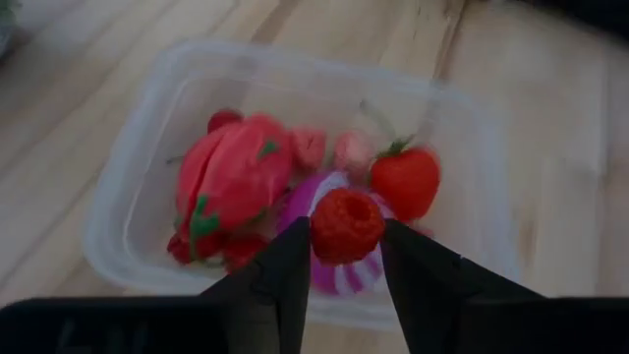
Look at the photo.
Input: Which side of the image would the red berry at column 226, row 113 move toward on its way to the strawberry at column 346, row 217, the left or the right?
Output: Right.
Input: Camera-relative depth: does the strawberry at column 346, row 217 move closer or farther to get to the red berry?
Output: Farther.
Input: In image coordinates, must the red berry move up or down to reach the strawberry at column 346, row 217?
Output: Down.
